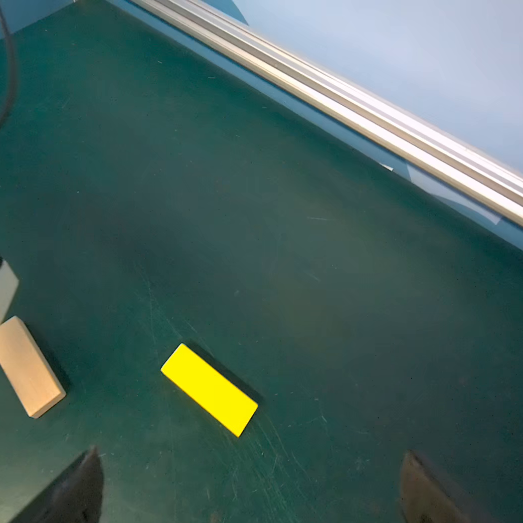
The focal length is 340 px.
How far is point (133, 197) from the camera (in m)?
0.421
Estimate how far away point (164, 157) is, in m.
0.456
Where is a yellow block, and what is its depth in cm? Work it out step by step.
Position in the image: (187, 370)
Edges: (170, 357), (248, 421)
Apparent span = sqrt((248 - 170)**2 + (421 - 357)**2) = 101 px
Real span ~ 9.2 cm
Distance = focal length * real span / apparent span = 340 * 9.2 / 101 = 31.0 cm
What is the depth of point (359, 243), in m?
0.410
